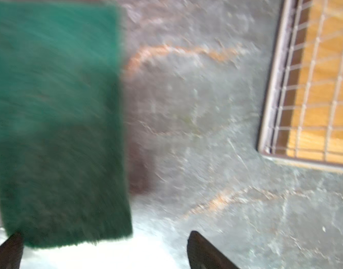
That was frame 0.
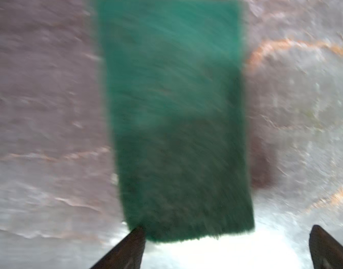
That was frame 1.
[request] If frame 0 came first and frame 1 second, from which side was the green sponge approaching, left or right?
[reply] left
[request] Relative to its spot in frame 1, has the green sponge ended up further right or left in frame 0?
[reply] left
